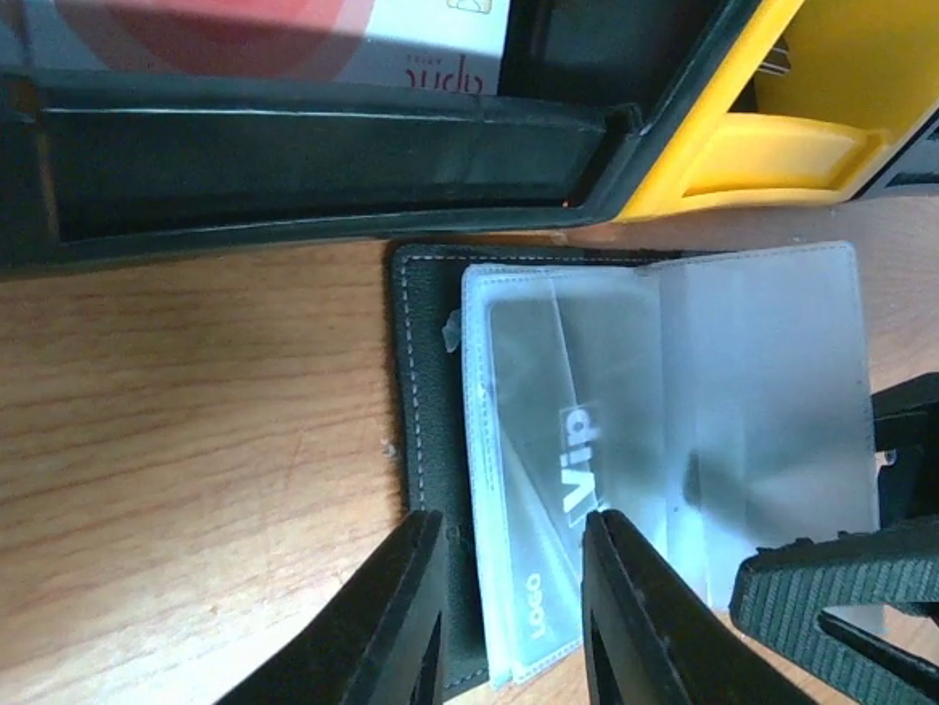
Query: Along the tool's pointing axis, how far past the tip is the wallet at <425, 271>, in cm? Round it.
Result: Around 6cm.
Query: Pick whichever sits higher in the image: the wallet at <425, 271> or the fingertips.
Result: The wallet at <425, 271>.
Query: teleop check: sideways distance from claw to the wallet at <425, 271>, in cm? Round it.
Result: Left 2cm.
